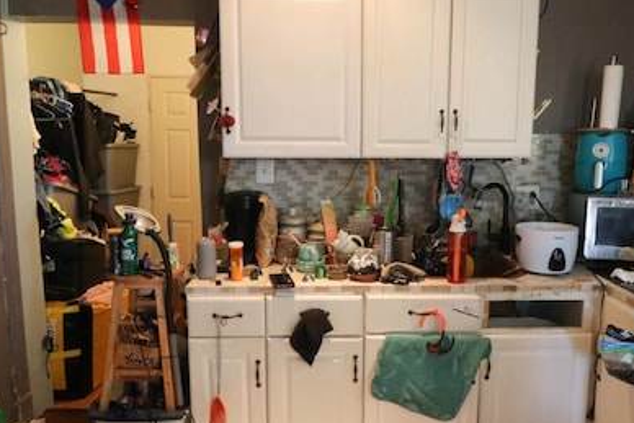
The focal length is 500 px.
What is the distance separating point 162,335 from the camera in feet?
6.66

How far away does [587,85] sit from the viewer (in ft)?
7.95

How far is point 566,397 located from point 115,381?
1968mm

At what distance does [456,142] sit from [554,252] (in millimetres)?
630

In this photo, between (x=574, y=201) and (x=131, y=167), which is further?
(x=131, y=167)

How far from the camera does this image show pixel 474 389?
205 cm

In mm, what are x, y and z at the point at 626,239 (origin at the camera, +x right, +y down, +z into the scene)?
(1383, 123, 2134)

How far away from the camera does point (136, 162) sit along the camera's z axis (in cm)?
444

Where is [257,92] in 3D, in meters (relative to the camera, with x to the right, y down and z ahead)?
(-0.25, -0.52, 2.17)

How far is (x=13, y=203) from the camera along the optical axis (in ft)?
8.40

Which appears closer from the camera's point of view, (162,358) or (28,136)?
(162,358)

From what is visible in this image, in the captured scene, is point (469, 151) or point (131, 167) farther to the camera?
point (131, 167)

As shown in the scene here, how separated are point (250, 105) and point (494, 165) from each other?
49.3 inches

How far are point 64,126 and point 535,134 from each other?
3.00 m

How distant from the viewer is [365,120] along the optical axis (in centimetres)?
218

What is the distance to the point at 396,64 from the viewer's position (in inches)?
84.2

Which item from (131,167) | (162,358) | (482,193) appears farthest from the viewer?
(131,167)

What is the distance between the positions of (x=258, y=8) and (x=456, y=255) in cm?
133

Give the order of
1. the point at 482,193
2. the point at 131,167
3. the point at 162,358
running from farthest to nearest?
the point at 131,167
the point at 482,193
the point at 162,358

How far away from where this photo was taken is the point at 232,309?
204 centimetres

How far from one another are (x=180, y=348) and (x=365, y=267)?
88 cm

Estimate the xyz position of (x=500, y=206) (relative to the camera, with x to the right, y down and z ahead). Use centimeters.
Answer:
(95, -3, 251)

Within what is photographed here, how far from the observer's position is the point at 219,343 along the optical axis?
2.06 meters
